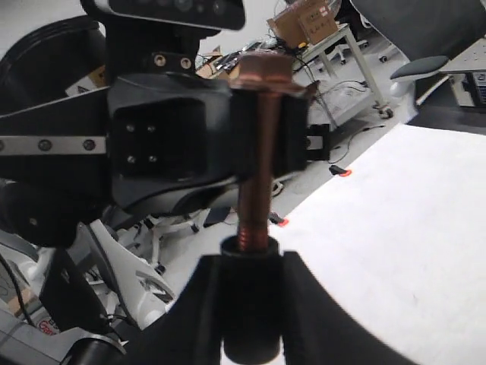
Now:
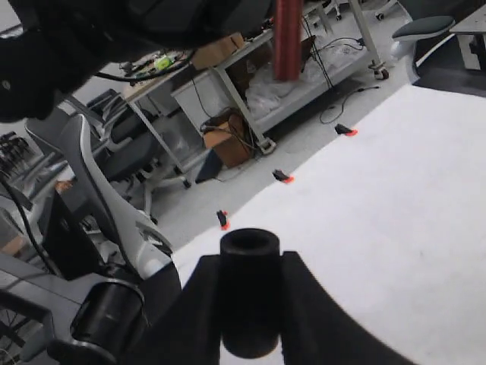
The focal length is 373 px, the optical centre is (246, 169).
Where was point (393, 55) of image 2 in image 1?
[393, 95]
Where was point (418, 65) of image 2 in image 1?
[419, 104]
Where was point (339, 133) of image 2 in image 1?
[333, 174]
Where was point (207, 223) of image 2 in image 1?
hidden
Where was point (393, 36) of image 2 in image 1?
[391, 78]
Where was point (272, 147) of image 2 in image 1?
[279, 188]
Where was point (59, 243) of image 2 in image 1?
[58, 295]
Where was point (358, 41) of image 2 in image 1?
[361, 83]
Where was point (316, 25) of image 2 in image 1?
[321, 70]
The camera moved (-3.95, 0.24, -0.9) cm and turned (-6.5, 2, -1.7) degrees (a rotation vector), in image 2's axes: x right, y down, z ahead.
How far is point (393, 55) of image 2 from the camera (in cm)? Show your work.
In image 1: (393, 95)
Lens distortion: small
With the camera's turn undone = (393, 95) rotated by (6.5, -2, 1.7) degrees = (385, 55)
Parallax in x = 385 - 393 = -8 px, too small to triangulate
Depth by eye ≈ 152.4 cm
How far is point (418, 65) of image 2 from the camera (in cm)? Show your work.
In image 1: (419, 104)
Lens distortion: small
With the camera's turn undone = (419, 104) rotated by (6.5, -2, 1.7) degrees = (410, 66)
Parallax in x = 410 - 418 = -8 px, too small to triangulate
Depth by eye ≈ 163.8 cm
